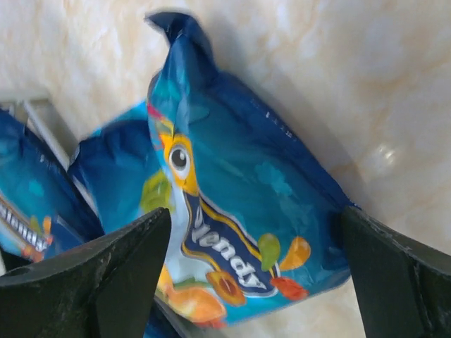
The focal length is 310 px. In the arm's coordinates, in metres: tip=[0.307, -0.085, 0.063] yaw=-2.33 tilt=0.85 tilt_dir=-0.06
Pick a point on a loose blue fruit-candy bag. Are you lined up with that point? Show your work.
Loose blue fruit-candy bag: pixel (246, 198)
Spot straight below the gripper: (255, 213)
Gap right in the picture ≈ -0.003 m
Gap up in the picture ≈ 0.009 m
Picture right, in the arm's axes = (cos(yaw), sin(yaw)) = (cos(-2.33), sin(-2.33)) = (-0.688, -0.725)
Picture up, in the arm's axes = (-sin(yaw), cos(yaw)) = (0.725, -0.688)
Move = gap right × picture right + gap up × picture up = -0.003 × (-0.688, -0.725) + 0.009 × (0.725, -0.688) = (0.009, -0.004) m
Goal = tip + move = (0.307, -0.085) + (0.009, -0.004) = (0.316, -0.089) m
Length of the move = √(0.009² + (-0.004)²) = 0.010 m
Lined up (within 0.02 m)? 0.010 < 0.02, so yes
